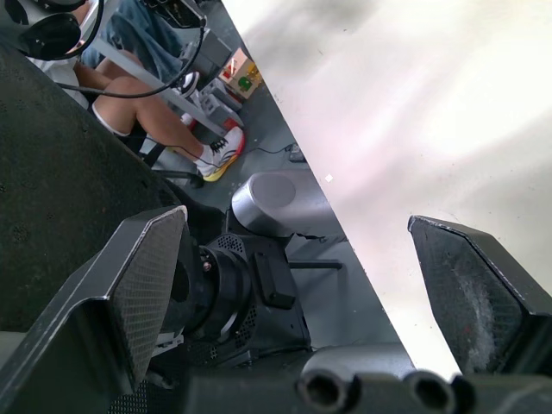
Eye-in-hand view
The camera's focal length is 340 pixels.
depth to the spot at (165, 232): 8.7 centimetres
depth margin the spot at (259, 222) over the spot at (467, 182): 22.6 centimetres
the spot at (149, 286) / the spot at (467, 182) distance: 14.6 centimetres
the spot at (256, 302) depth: 29.5 centimetres
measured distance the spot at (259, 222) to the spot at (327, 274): 63.2 centimetres
